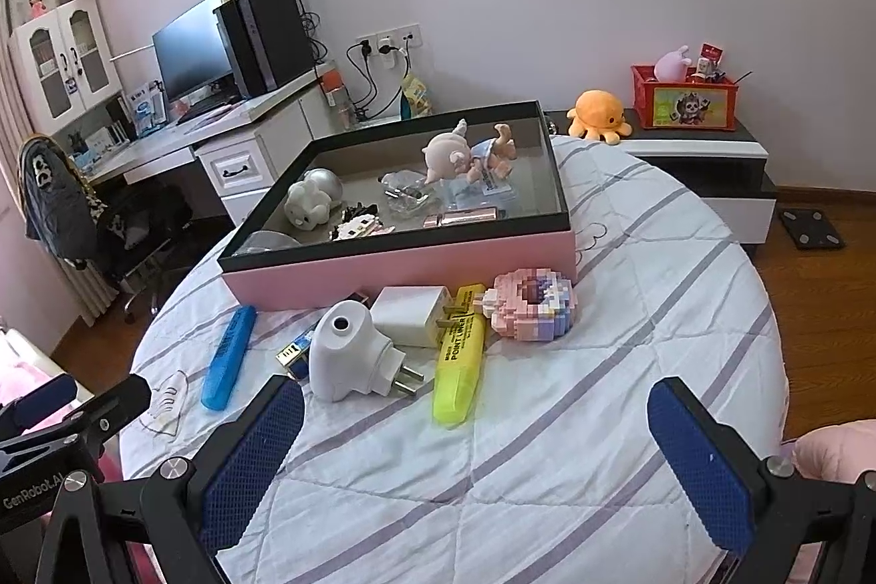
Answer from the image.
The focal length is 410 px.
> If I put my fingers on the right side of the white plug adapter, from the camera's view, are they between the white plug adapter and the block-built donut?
yes
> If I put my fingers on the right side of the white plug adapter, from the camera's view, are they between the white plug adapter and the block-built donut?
yes
